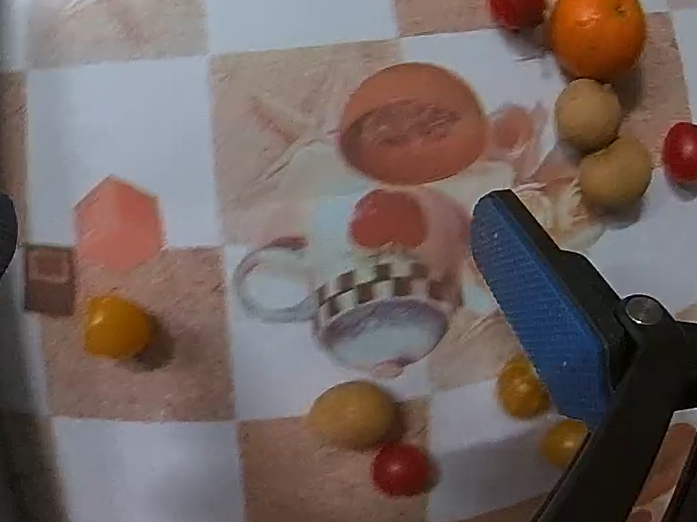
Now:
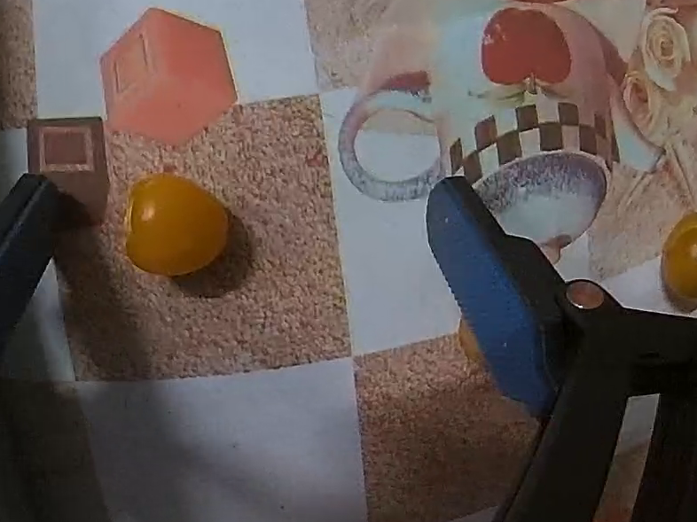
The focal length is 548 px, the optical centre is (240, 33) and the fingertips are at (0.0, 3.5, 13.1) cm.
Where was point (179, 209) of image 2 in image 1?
[119, 315]
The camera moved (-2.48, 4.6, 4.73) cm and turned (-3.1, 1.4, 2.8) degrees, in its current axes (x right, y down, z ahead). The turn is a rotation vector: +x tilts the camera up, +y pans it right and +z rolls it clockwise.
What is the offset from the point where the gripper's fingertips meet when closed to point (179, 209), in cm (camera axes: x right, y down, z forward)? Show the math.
Same point in image 1: (119, 315)
Lens distortion: too large to triangulate
Estimated depth ~ 10.3 cm
Right of the camera = (x - centre x) * depth / focal length = (179 - 240) * 10.3 / 548 = -1.1 cm
Down from the camera = (y - centre y) * depth / focal length = (209 - 33) * 10.3 / 548 = 3.3 cm
Offset = (right, down, depth) - fingertips = (-1.1, 3.3, 10.3) - (0.0, 3.5, 13.1) = (-1.1, -0.2, -2.8) cm
Would closing now pinch that exact spot? maybe
